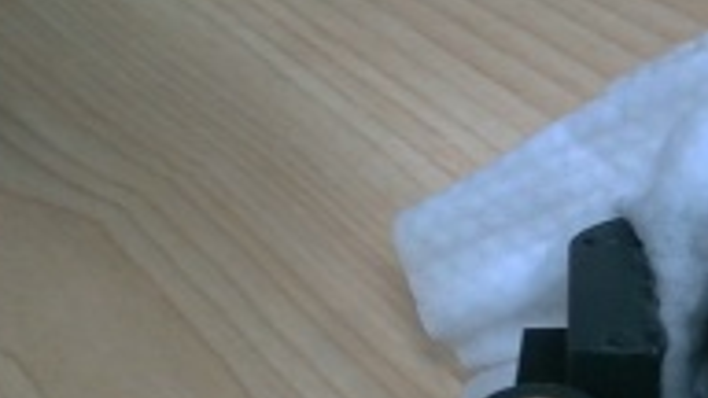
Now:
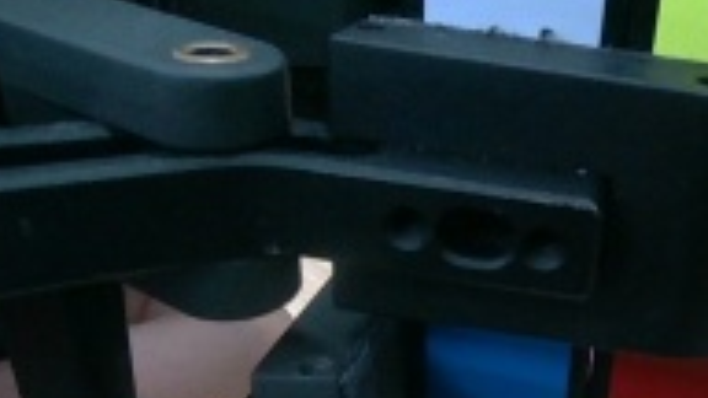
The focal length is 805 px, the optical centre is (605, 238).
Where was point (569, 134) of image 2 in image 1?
moved
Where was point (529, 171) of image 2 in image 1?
moved
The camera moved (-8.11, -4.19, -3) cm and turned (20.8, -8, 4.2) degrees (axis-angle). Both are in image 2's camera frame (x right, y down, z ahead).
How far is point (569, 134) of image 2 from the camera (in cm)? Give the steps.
Same point in image 1: it moved, so can't triangulate
Depth ≈ 5.5 cm
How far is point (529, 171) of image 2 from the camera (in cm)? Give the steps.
Same point in image 1: it moved, so can't triangulate
Depth ≈ 5.5 cm
